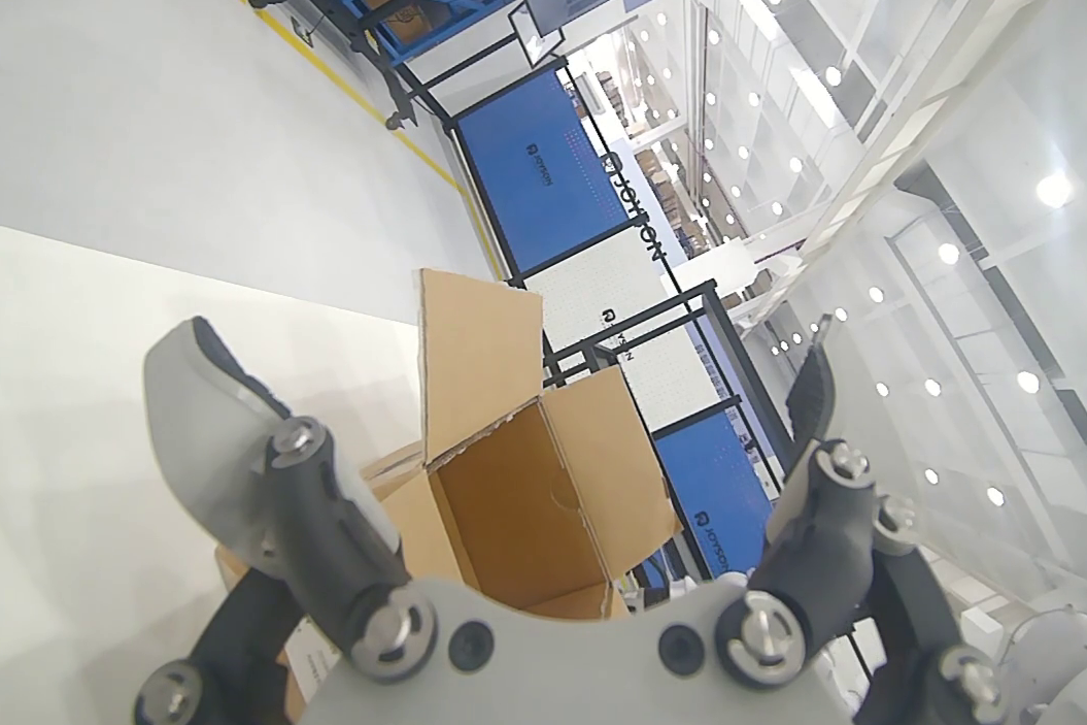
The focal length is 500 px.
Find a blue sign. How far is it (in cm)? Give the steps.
Pixel: (536, 164)
Endpoints: (485, 194), (591, 144)
Size in the image = sqrt((591 - 485)^2 + (194 - 144)^2) = 117 px
Real size ≈ 87.2 cm
Depth = focal length * real size / size in the image = 500 * 87.2 / 117 = 372.6 cm
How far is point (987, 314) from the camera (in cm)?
490.3
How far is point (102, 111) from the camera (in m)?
1.067
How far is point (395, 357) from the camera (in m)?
0.633
